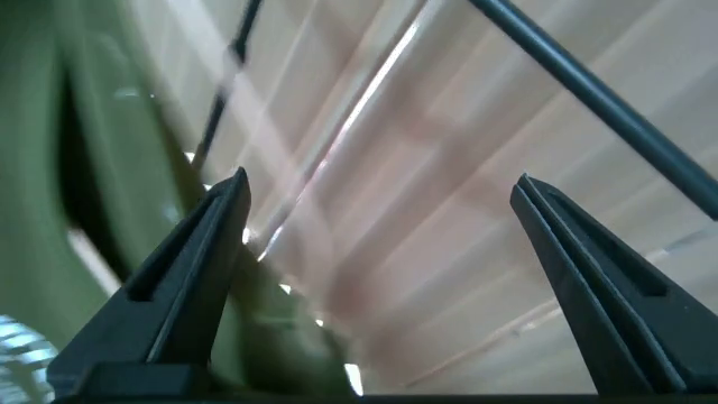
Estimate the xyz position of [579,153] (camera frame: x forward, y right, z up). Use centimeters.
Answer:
(55.2, 34.2, 7.5)

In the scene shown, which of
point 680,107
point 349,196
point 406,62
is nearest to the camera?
point 680,107

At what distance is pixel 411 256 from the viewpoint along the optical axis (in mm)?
826

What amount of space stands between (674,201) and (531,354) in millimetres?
418

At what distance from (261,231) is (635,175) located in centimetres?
93.1

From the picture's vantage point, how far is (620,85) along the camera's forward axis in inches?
19.25

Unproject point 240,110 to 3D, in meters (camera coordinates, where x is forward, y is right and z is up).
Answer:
(0.921, -0.298, 0.234)

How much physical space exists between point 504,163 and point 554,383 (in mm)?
503

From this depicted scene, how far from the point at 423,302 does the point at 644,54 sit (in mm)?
630

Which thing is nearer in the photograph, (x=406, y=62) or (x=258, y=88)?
(x=406, y=62)

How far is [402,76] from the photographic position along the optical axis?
647 millimetres

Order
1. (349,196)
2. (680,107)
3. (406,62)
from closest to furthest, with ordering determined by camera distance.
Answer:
(680,107) < (406,62) < (349,196)

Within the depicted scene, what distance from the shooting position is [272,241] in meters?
1.10

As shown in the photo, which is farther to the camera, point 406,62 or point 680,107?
point 406,62

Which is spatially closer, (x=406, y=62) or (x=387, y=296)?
(x=406, y=62)

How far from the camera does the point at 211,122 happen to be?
40.24 inches

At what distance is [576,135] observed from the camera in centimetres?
54.5

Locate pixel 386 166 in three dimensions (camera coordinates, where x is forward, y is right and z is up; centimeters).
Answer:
(75.1, 6.0, 7.4)

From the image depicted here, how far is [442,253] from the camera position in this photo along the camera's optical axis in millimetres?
776

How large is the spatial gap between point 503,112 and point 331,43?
34.6 cm

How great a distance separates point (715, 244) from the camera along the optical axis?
0.50 metres

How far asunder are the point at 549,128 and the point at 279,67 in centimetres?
54.9

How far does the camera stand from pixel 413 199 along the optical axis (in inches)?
29.79
